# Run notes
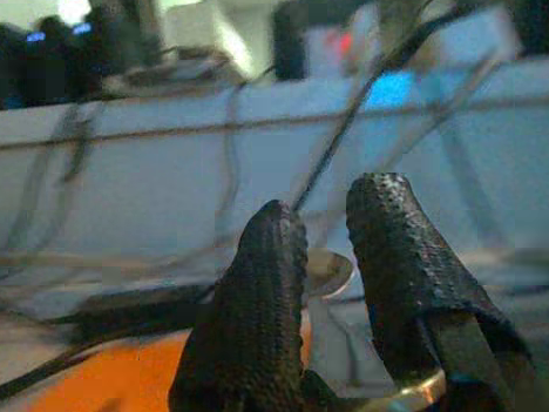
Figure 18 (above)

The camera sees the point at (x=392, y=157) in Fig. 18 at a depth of 0.49 metres.
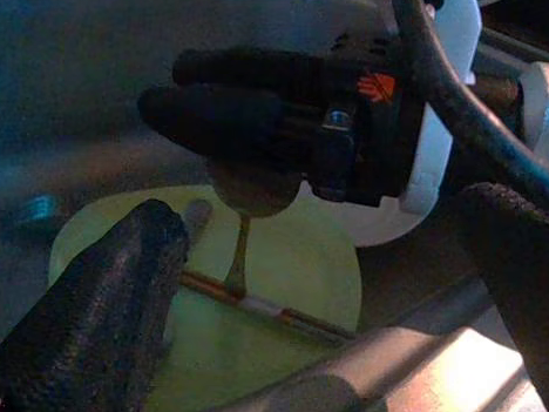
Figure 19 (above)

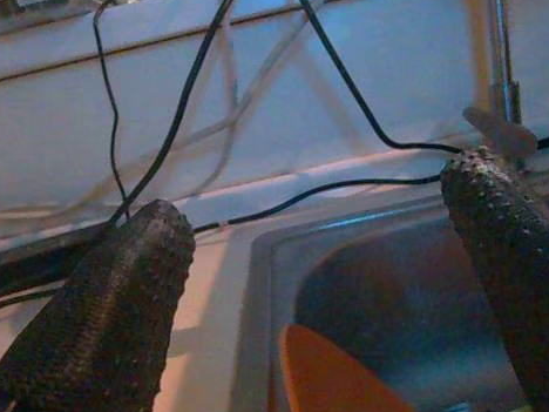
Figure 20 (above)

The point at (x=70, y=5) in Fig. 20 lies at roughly 0.41 metres from the camera.
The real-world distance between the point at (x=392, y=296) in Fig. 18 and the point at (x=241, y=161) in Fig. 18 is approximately 0.44 metres.
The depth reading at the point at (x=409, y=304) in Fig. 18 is 0.06 metres.
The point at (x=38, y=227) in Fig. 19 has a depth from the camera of 0.39 metres.
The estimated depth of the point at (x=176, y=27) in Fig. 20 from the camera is 0.44 metres.
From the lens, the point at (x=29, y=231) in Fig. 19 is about 0.38 metres away.
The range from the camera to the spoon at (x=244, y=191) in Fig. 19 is 0.19 metres.
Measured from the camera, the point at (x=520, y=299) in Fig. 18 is 0.48 metres away.
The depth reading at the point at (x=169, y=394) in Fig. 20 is 0.28 metres.
